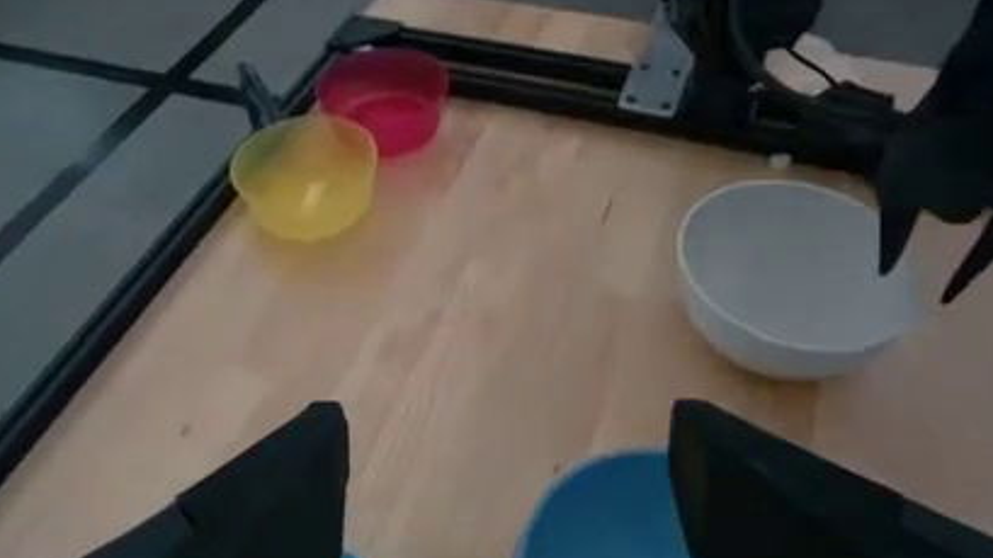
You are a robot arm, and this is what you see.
- Is the gripper opening of 2 inches too narrow to fit around the yellow bowl seen at (304, 163)?
= yes
- the spot where the yellow bowl seen at (304, 163) is: what camera-relative move (left/right, up/down, forward/back) gets the red bowl seen at (384, 83) there? Answer in inches. Round it.
= left 3, then down 3, then back 3
- Would you say the red bowl seen at (384, 83) is wider than 3.6 inches?
= yes
